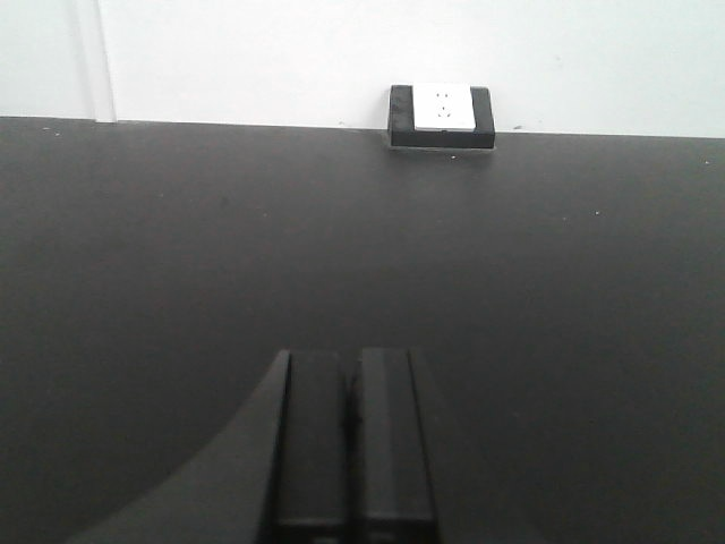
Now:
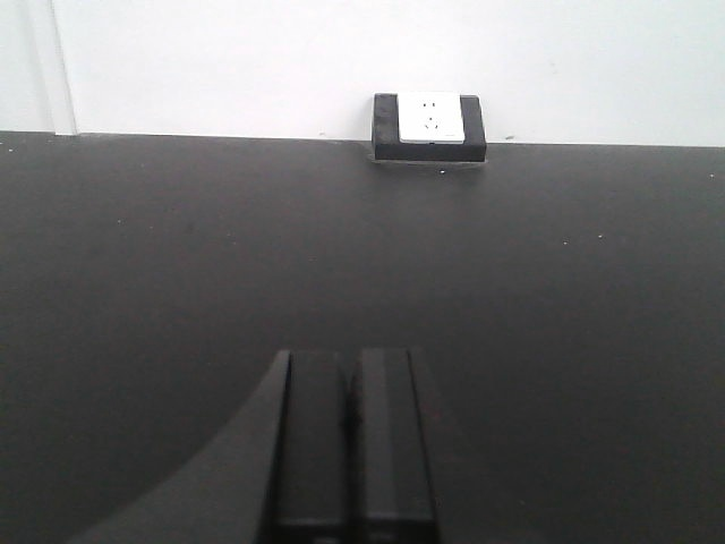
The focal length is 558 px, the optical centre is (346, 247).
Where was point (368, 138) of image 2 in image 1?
[384, 127]
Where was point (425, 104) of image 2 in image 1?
[438, 95]
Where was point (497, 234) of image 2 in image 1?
[503, 212]
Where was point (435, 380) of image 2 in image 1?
[444, 329]
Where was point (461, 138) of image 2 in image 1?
[472, 127]
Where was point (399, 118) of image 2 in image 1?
[414, 108]
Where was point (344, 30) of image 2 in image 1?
[364, 25]
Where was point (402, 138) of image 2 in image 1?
[417, 126]
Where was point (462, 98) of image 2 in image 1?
[473, 89]
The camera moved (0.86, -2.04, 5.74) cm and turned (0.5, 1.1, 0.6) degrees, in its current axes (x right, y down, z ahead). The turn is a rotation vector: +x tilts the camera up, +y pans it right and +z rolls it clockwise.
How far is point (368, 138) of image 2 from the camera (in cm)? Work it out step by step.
In image 1: (384, 127)
Lens distortion: small
With the camera's turn undone = (384, 127) rotated by (-0.5, -1.1, -0.6) degrees = (372, 132)
Disparity in y = 132 - 138 = -6 px, too small to triangulate
Depth by eye: about 81.3 cm
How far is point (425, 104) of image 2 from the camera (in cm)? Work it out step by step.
In image 1: (438, 95)
Lens distortion: small
With the camera's turn undone = (438, 95) rotated by (-0.5, -1.1, -0.6) degrees = (425, 100)
Disparity in y = 100 - 104 = -4 px, too small to triangulate
Depth by eye: about 76.0 cm
